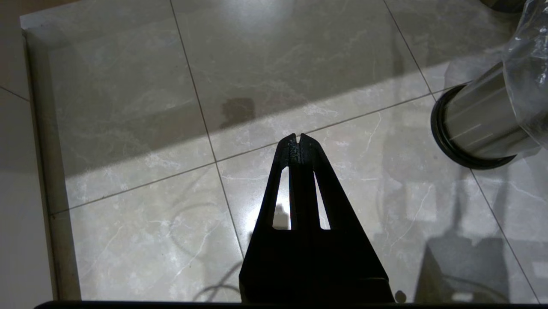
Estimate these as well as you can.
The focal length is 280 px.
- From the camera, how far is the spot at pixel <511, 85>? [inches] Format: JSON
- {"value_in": 18.5}
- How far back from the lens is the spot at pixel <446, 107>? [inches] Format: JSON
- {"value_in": 27.5}
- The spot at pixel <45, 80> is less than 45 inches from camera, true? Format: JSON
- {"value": true}
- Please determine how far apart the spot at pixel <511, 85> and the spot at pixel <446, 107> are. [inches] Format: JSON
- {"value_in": 9.1}
